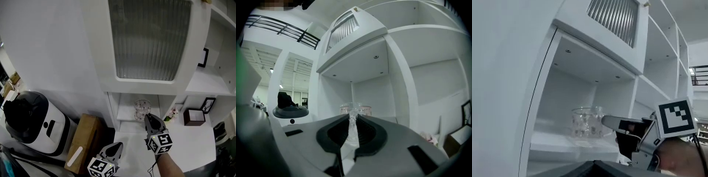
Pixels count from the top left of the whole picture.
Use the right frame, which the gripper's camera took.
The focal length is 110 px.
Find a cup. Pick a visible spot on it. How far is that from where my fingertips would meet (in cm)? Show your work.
Where the fingertips would meet: pixel (598, 154), depth: about 11.0 cm
Cup: pixel (585, 122), depth: about 27.6 cm
Forward = object depth - fingertip depth = 27.6 - 11.0 = 16.6 cm
Right of the fingertips: about -2.0 cm
Down from the fingertips: about -0.7 cm
Total distance = sqrt(forward^2 + right^2 + down^2) = sqrt(16.6^2 + (-2.0)^2 + (-0.7)^2) = 16.7 cm
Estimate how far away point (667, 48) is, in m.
0.542
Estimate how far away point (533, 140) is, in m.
0.214
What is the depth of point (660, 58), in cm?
65.4
